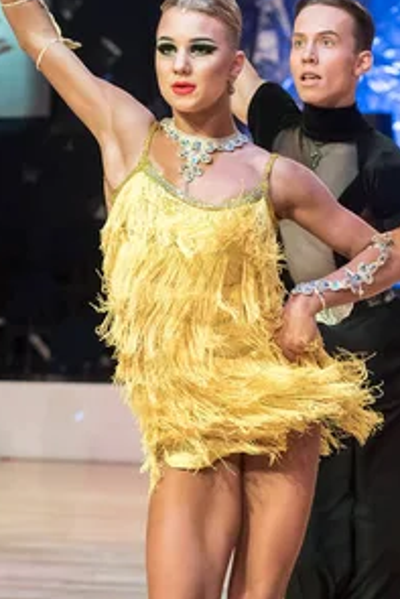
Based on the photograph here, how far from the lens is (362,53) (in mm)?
6325

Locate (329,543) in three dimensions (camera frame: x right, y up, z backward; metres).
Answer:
(0.25, -0.47, -6.38)

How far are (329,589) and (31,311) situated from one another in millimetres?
14769

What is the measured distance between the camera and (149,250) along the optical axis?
5168mm

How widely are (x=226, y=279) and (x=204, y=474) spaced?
0.31m

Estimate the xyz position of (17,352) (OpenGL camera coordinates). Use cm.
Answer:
(-116, -34, -2090)

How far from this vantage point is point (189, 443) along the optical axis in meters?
5.13

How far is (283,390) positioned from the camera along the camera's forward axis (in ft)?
16.9

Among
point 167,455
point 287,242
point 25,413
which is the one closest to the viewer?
point 167,455

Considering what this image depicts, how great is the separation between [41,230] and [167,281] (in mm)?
16178

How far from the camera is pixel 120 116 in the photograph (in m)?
5.32

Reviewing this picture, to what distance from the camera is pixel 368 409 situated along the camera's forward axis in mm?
6091

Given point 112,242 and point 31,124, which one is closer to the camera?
point 112,242

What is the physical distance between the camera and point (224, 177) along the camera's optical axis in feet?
17.2

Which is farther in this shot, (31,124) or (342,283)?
(31,124)

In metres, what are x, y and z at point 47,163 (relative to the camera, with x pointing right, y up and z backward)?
(-0.99, 0.88, -21.35)

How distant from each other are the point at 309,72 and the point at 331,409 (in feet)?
3.86

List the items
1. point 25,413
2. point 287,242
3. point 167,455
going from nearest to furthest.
point 167,455 < point 287,242 < point 25,413

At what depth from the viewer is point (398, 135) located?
20381 mm

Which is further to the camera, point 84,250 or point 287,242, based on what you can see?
point 84,250

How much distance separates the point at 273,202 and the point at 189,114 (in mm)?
193

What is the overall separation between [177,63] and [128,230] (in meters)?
0.27

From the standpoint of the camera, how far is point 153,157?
5287 mm
